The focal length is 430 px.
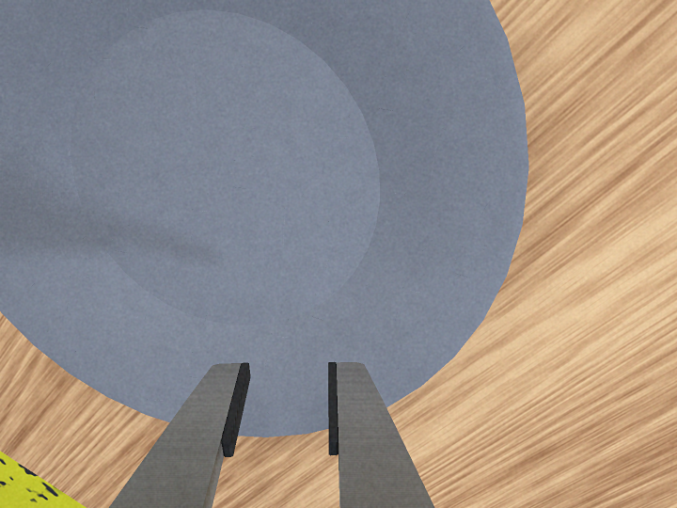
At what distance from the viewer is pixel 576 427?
165 millimetres

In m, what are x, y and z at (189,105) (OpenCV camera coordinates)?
(-0.045, -0.045, 0.131)

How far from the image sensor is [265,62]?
12.3 centimetres

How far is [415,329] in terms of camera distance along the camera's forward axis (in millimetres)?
140

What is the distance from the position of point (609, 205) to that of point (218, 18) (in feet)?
0.414

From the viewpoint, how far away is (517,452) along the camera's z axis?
6.81 inches

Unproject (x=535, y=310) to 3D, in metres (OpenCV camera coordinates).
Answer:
(0.067, 0.019, 0.148)

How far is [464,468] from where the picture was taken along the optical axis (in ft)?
0.590

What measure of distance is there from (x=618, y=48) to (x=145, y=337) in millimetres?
175

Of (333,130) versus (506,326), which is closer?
(333,130)

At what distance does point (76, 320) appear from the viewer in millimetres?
157

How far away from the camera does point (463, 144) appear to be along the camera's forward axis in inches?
4.56

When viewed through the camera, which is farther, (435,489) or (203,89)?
(435,489)

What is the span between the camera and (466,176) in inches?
4.68

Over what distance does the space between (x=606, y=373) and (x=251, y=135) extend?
14.6 cm

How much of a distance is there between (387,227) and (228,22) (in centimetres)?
7.4

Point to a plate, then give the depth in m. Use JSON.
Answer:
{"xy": [256, 192], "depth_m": 0.139}
